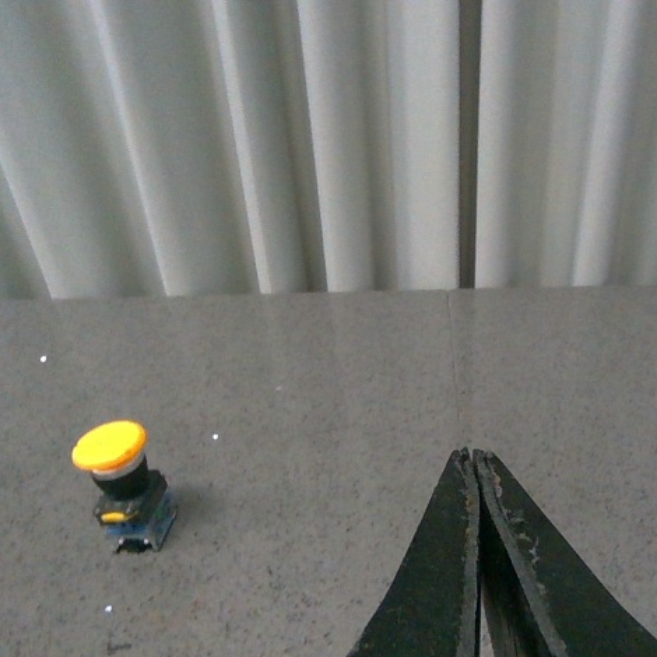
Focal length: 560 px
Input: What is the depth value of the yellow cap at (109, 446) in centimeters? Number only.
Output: 30.7
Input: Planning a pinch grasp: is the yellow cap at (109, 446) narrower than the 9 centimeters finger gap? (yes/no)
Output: Yes
